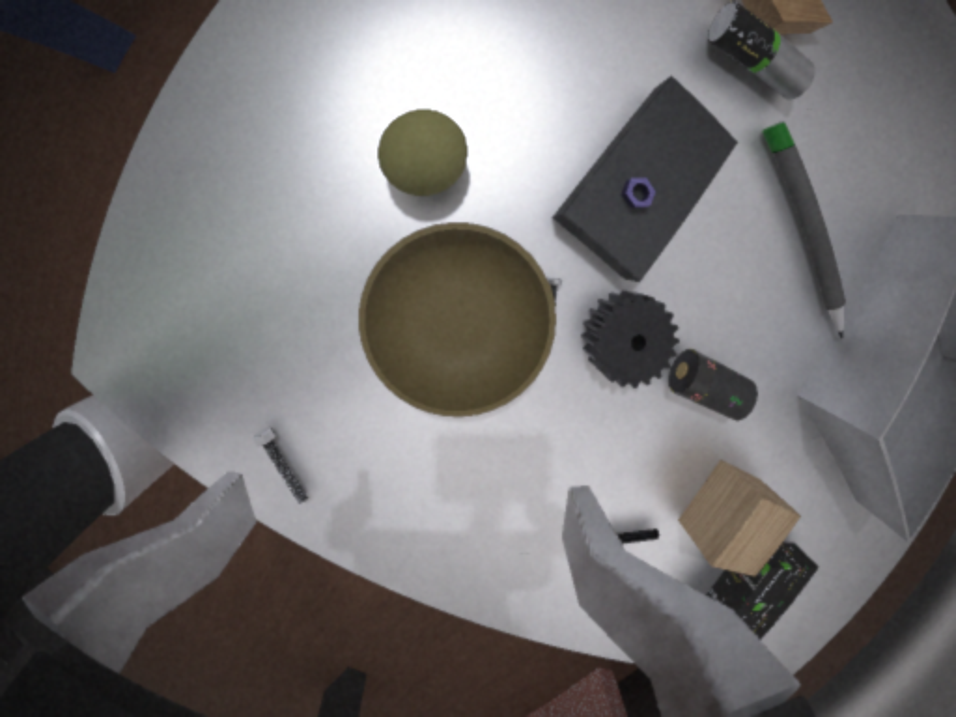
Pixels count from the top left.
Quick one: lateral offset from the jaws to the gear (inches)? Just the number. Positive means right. +3.4
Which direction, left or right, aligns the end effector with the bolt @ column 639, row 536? right
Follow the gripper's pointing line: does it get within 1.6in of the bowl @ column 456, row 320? Yes
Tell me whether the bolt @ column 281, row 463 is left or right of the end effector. left
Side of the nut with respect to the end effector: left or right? right
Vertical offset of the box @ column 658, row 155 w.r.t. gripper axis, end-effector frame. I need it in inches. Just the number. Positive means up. +4.1
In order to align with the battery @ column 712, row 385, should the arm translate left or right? right
